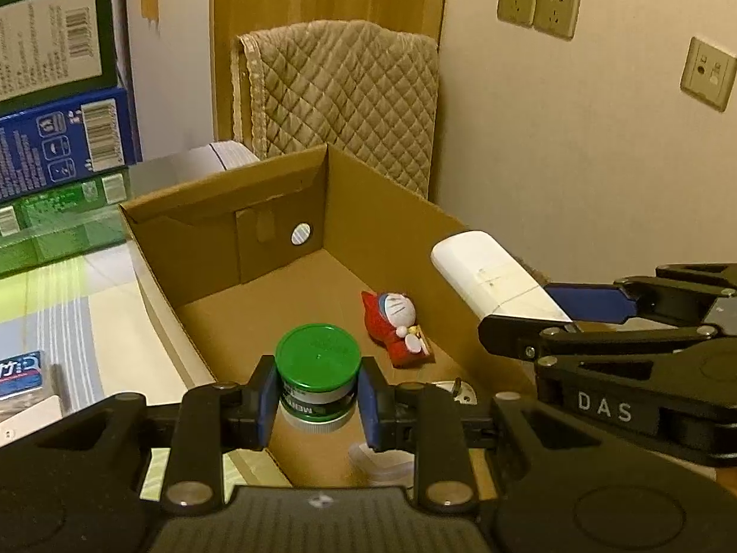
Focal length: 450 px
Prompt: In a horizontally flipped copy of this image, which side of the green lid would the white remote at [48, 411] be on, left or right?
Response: right

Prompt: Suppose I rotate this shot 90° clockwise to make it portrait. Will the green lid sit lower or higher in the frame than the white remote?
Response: lower

